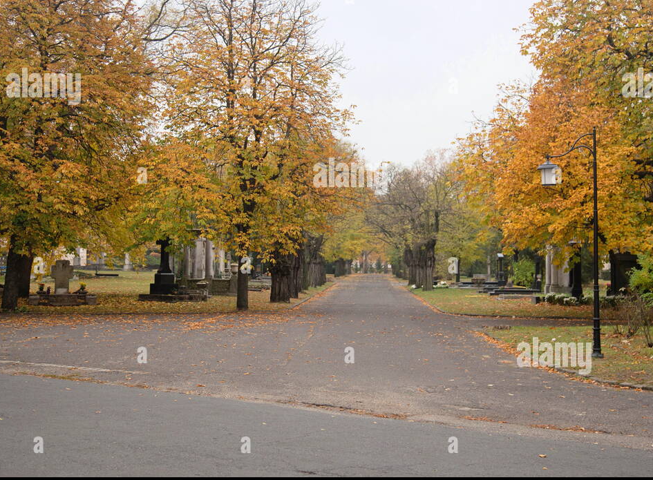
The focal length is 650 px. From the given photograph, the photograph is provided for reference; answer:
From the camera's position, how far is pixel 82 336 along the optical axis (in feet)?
60.6

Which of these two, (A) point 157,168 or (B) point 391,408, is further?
(A) point 157,168

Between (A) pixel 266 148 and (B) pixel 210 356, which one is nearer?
(B) pixel 210 356

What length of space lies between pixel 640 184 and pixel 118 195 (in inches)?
834

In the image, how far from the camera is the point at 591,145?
22.6 meters

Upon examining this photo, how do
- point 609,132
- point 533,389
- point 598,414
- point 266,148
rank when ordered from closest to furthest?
1. point 598,414
2. point 533,389
3. point 609,132
4. point 266,148

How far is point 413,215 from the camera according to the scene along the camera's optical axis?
54917mm

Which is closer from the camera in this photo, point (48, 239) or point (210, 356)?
point (210, 356)

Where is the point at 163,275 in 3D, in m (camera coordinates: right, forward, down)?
(-8.76, 35.51, 1.88)

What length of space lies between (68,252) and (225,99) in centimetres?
951

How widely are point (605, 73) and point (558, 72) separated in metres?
4.19

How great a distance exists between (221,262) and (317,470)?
47.5m

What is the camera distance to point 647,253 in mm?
20984

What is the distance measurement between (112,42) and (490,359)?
66.3ft

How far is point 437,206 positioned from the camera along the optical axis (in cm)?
5397

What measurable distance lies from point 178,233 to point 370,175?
989 centimetres

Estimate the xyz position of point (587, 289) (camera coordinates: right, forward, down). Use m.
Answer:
(17.33, 42.88, 3.31)

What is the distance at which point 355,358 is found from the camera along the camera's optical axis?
15136mm

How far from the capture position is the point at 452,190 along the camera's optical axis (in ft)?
186

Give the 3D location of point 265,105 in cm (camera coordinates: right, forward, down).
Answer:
(-259, 2770, -576)

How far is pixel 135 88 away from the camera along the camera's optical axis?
27.1 metres

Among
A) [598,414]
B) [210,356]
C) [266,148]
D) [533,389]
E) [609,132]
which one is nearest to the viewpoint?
[598,414]

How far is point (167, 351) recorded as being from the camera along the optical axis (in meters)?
15.8
